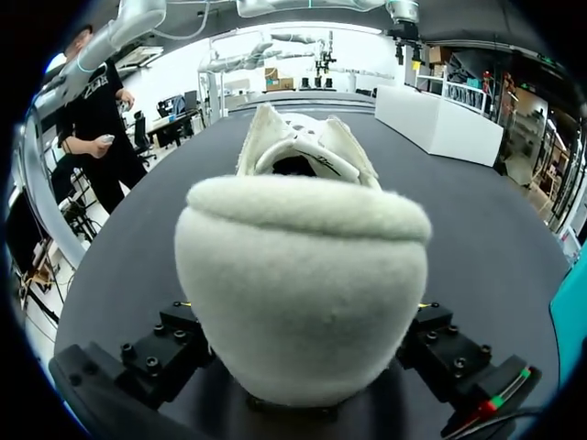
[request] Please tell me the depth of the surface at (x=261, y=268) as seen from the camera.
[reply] Approx. 3.9 cm.
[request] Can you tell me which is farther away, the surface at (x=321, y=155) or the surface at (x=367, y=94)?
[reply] The surface at (x=367, y=94).
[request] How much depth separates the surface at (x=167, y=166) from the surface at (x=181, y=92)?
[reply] Approx. 236.1 cm.
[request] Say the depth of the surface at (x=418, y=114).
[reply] Approx. 36.3 cm.
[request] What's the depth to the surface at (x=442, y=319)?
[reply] Approx. 6.0 cm.
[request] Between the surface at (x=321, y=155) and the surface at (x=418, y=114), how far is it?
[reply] Approx. 45.7 cm.
